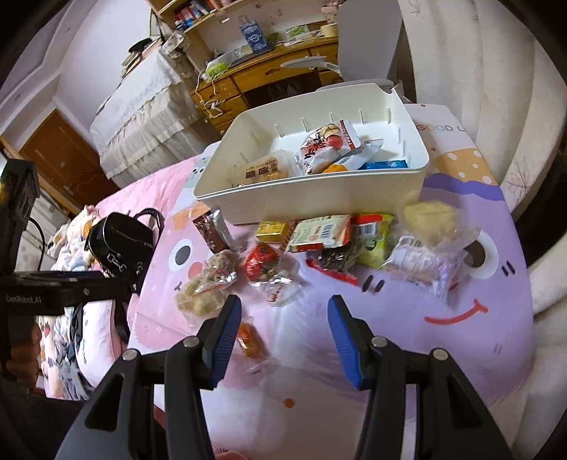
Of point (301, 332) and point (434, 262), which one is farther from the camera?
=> point (301, 332)
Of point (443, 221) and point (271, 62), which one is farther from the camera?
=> point (271, 62)
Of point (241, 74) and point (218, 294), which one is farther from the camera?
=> point (241, 74)
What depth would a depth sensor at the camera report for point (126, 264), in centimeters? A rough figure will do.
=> roughly 57 centimetres
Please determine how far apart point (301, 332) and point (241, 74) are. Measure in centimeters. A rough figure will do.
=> roughly 135 centimetres
